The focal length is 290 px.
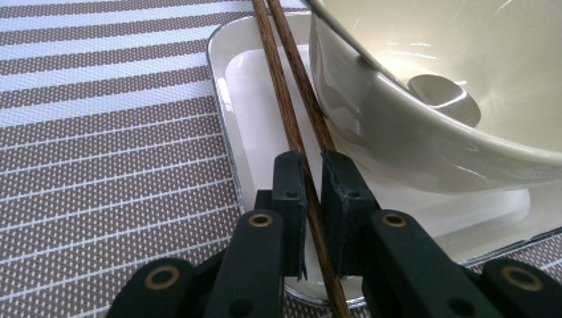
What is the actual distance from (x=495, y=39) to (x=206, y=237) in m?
0.166

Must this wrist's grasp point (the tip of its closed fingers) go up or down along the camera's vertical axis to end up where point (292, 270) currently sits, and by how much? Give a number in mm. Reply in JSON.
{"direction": "down", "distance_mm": 24}

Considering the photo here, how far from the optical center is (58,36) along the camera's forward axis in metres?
0.162

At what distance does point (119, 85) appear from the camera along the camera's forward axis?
15.0 cm

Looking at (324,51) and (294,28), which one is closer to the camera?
(324,51)

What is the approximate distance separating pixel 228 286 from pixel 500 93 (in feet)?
0.530

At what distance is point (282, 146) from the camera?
135 millimetres

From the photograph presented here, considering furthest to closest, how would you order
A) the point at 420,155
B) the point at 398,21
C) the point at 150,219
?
the point at 398,21 > the point at 150,219 > the point at 420,155

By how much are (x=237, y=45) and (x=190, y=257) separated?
0.117 metres

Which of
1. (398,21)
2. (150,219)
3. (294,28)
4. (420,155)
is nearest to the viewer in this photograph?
(420,155)

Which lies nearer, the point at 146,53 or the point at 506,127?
the point at 506,127

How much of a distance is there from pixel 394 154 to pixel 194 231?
82 millimetres

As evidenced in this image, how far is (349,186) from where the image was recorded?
0.081m

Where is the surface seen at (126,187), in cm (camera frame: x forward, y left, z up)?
(12.2, 6.6, -1.2)

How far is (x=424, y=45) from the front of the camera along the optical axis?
15.2 cm

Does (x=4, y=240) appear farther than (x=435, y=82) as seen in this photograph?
No

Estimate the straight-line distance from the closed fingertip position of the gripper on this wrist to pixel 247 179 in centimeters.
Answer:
2.8

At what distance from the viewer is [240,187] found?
109mm

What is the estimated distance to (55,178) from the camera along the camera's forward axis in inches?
4.76

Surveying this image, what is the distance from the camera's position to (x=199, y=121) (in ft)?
0.471

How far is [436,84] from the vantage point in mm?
148

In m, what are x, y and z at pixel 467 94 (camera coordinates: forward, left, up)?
(0.151, -0.098, 0.034)

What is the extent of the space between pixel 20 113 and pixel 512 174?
0.651 feet

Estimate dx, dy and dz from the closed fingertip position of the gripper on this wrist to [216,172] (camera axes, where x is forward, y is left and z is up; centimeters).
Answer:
(1.7, 3.9, 0.1)

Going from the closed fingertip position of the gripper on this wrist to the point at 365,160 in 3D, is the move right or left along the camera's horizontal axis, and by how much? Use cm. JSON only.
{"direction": "right", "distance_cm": 1.9}

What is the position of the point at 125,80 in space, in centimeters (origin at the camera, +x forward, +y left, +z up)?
(15.2, 8.3, 4.2)
